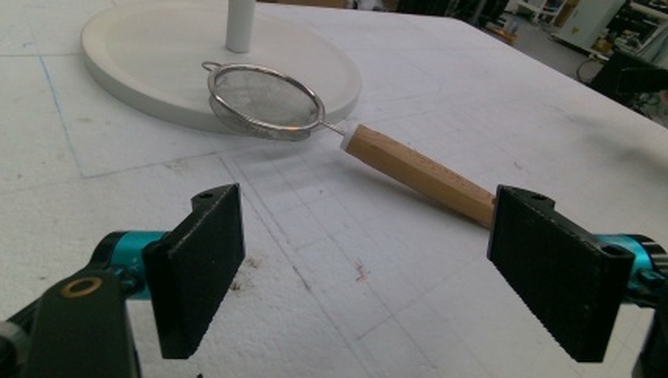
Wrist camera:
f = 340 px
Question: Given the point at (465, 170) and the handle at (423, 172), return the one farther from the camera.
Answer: The point at (465, 170).

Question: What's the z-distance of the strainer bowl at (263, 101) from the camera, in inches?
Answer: Approximately 8.8 in.

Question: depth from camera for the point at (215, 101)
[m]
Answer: Approximately 0.185 m.

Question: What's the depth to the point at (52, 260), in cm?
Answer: Approximately 12.8 cm.

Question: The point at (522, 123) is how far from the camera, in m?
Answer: Approximately 0.351 m.

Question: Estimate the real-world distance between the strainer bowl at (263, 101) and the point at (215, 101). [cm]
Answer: Approximately 4.3 cm.

